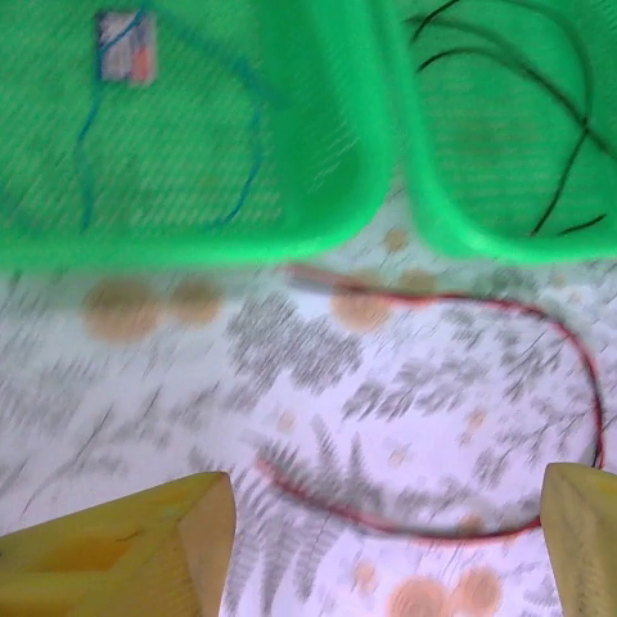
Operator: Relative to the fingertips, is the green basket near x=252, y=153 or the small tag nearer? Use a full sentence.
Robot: Of the green basket near x=252, y=153 and the small tag, the fingers are closer to the green basket.
